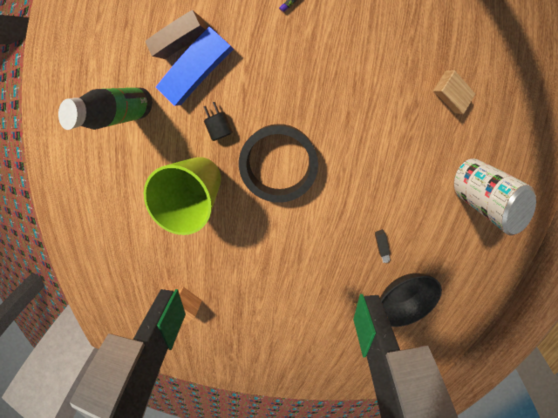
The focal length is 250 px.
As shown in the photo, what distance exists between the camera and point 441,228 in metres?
0.346

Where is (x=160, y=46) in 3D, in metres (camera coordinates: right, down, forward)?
(-0.137, -0.188, 0.228)

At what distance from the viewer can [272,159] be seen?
1.041ft

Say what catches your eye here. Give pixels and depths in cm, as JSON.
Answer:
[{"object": "plug", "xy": [217, 124], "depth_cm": 28.3}, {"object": "block", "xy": [193, 66], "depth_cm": 25.2}, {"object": "can", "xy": [496, 195], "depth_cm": 21.8}, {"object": "bottle", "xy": [105, 108], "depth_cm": 19.9}, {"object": "cup", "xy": [182, 194], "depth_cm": 32.1}]

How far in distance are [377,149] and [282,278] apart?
0.243 meters

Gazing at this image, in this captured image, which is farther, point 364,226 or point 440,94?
point 364,226

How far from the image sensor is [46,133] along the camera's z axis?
0.305 metres

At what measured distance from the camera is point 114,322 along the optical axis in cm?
50.0

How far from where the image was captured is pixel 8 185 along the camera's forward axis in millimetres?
1302

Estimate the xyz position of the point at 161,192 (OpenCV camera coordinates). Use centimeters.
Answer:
(-14.2, -1.9, 28.3)

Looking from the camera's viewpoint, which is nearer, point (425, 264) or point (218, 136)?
point (218, 136)

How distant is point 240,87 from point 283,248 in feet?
0.764

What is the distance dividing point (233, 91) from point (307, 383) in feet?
2.218

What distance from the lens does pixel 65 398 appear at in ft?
3.299

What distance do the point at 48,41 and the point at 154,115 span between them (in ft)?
0.955

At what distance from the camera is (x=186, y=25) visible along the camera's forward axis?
21.8 centimetres

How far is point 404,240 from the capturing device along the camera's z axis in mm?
358

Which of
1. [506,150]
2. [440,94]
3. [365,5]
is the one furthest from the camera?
[506,150]
